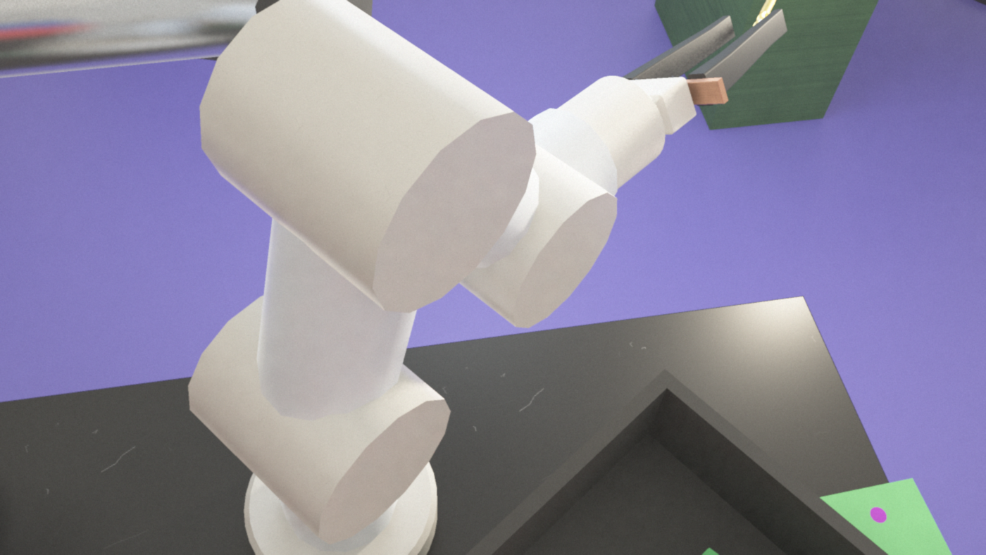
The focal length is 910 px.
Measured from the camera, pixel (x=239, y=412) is 0.48 m away.
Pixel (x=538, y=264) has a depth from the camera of 0.52 m.
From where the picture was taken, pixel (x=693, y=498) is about 0.67 m away.
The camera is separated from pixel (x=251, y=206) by 1.63 m.
